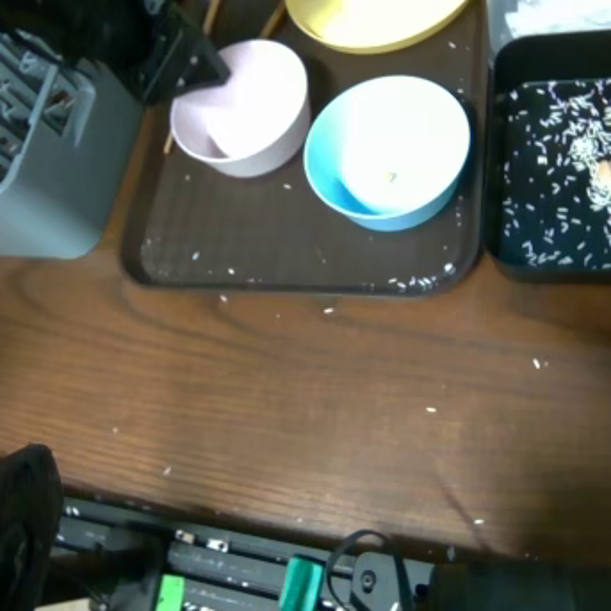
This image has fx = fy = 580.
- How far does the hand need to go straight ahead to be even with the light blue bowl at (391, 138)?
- 388 mm
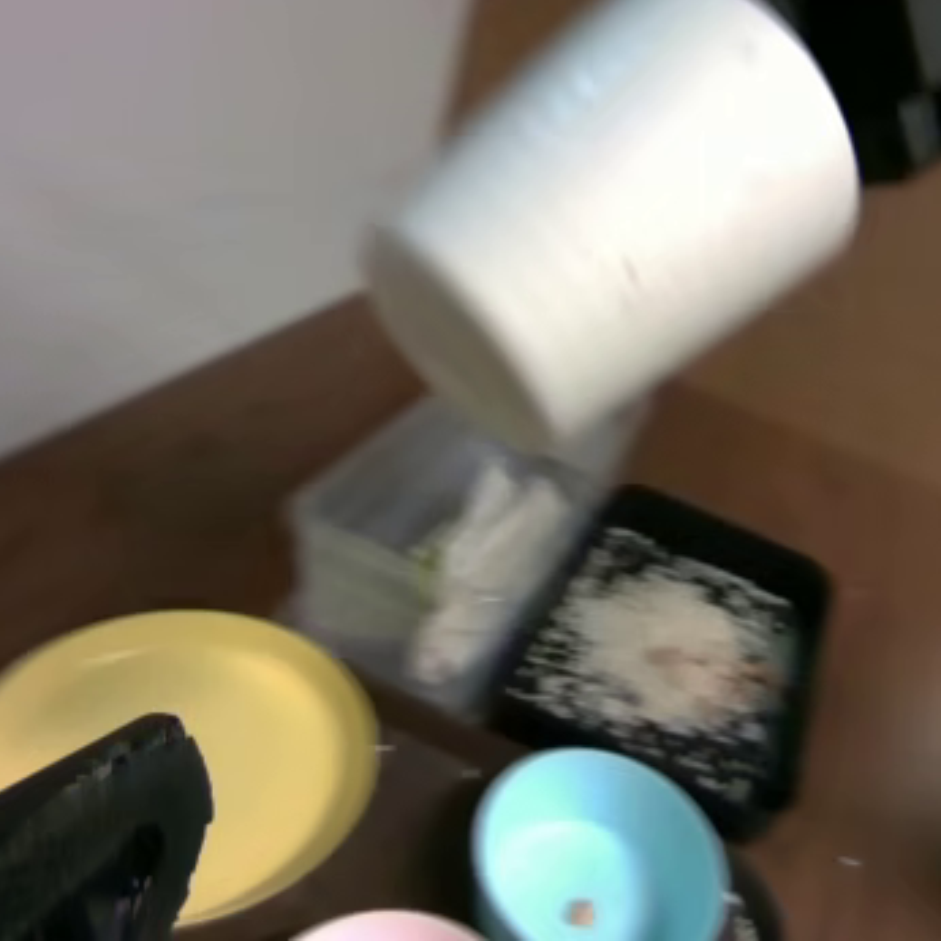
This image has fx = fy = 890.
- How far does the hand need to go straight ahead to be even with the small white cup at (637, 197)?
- 98 mm
